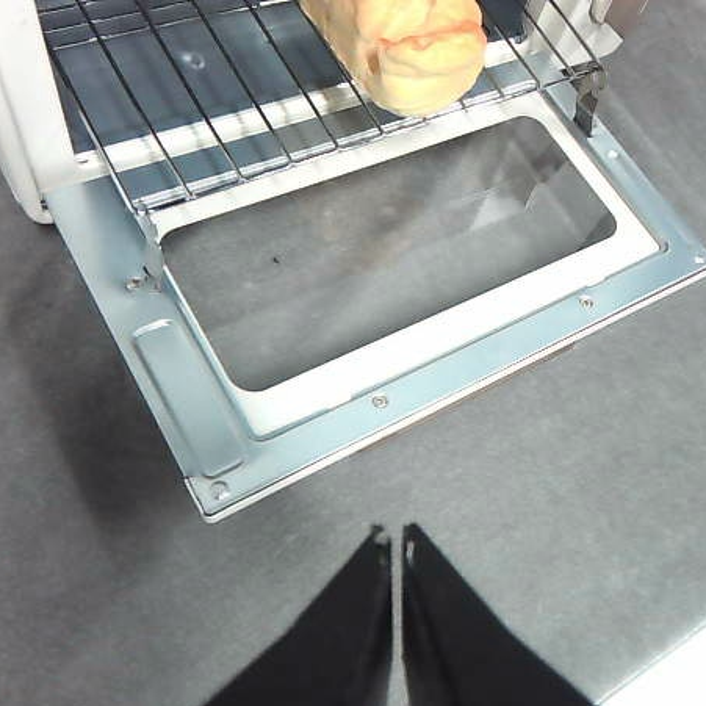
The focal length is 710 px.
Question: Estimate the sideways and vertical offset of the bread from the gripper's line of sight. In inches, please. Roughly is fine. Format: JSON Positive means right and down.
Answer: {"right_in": 0, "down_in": -4}

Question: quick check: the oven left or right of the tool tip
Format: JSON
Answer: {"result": "left"}

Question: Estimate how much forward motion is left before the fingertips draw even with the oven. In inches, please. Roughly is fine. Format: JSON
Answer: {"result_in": 10}

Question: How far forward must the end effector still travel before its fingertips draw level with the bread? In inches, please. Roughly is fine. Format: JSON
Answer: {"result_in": 8}

